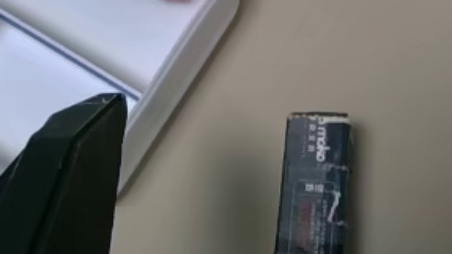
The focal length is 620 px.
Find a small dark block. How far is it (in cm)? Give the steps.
Position in the image: (312, 204)
Endpoints: (280, 199), (349, 206)
Span in pixels = √((349 − 280)² + (206 − 199)²) = 69 px
Physical span ≈ 1.6 cm
Depth = focal length × physical span / span in pixels = 620 × 1.6 / 69 = 14.4 cm
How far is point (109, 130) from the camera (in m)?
0.111
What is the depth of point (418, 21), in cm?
17.0
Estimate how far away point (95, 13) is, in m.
0.173
